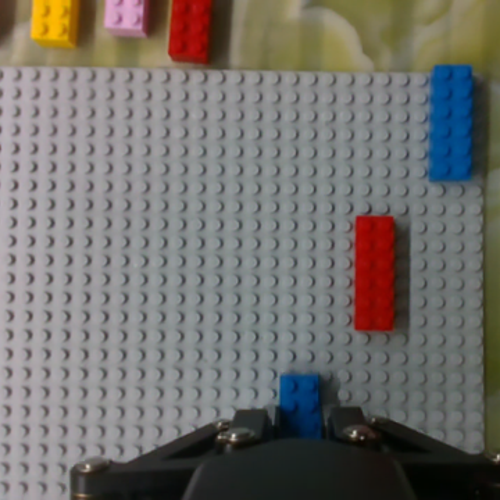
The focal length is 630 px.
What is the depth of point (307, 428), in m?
0.24
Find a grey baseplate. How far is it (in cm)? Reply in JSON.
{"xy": [113, 264], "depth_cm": 26.8}
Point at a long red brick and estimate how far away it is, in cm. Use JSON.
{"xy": [375, 272], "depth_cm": 25.7}
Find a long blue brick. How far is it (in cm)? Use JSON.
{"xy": [450, 124], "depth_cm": 26.0}
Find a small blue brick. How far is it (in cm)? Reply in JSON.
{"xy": [300, 403], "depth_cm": 25.3}
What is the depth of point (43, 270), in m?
0.27
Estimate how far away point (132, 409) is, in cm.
26.3
